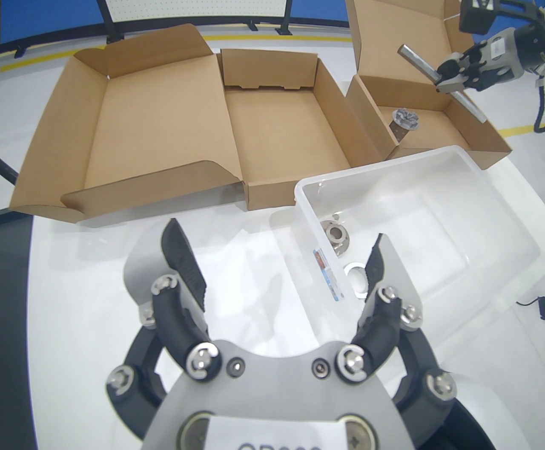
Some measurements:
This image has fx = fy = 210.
Q: Out of point [114, 261] and point [172, 10], which is closer in?
A: point [114, 261]
Q: Verify: point [407, 225] has smaller depth from the camera than point [491, 143]. (Y/N)
A: Y
Q: Calculate the distance from point [345, 140] to point [114, 261]. (Unit: inches) Roughly is fine.
A: 17 inches
Q: What is the distance between point [407, 225] and point [259, 263], measured point to point, in inches? Roughly is fine.
A: 10 inches
Q: Camera-to-point [345, 140] range, in inches? Roughly is fine.
A: 15 inches
